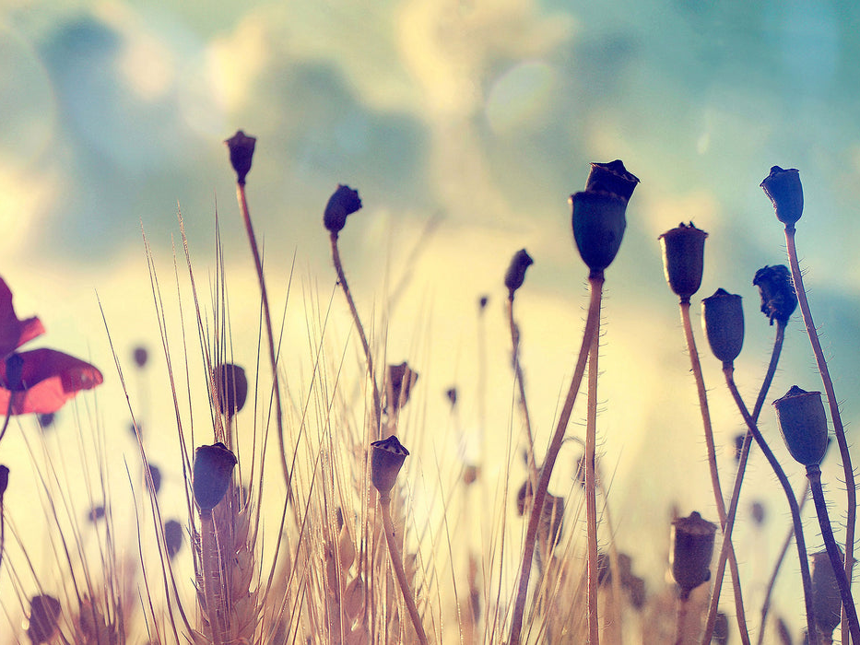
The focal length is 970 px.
Could you estimate how far the plant stem @ <830, 398> is from the camera?
1) 20.3 centimetres 2) 9.4 centimetres 3) 4.3 centimetres
Answer:
1) 20.3 centimetres
